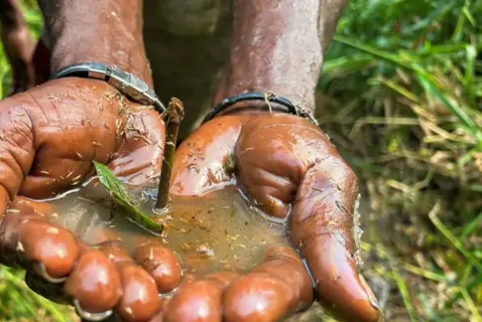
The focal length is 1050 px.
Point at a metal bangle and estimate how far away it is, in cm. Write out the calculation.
Pixel: (115, 80)
Edges: (60, 68), (165, 106)
Apparent size = √((165 − 60)² + (106 − 68)²) = 112 px
Real size ≈ 6.7 cm
Distance = focal length × real size / apparent size = 1050 × 6.7 / 112 = 62.8 cm
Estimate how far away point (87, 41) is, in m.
0.661
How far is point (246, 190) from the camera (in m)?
0.595
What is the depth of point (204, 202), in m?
0.594
